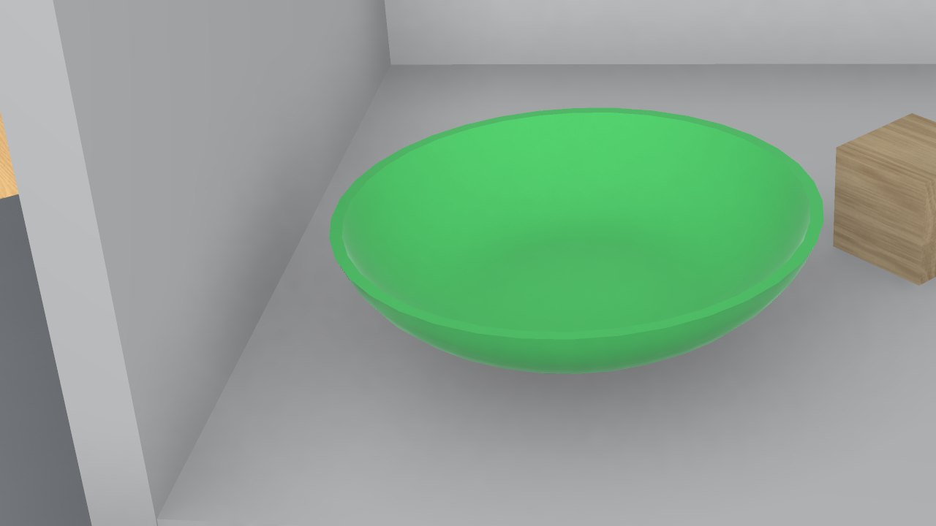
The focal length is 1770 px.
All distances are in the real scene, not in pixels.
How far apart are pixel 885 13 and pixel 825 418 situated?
19.4 centimetres

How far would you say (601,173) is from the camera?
459 mm

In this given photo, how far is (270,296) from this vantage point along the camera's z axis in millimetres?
440

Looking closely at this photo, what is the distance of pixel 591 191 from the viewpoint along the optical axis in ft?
1.500

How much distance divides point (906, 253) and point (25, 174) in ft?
0.689

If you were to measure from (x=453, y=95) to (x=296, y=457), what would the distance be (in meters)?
0.190

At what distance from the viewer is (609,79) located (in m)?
0.542

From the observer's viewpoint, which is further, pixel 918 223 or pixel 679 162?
pixel 679 162

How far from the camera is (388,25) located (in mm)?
559

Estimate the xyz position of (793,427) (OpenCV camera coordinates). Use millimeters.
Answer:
(69, 35, 376)

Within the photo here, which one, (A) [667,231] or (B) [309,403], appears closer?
(B) [309,403]

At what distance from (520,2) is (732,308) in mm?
203

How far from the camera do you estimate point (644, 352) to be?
371mm

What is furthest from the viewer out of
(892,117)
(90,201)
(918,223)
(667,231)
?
(892,117)

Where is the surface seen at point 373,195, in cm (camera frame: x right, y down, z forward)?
(-2.3, -1.7, 43.5)

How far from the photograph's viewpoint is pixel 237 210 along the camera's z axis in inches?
16.23

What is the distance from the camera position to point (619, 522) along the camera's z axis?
0.351 meters

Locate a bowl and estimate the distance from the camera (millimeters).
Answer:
(577, 237), 448 millimeters
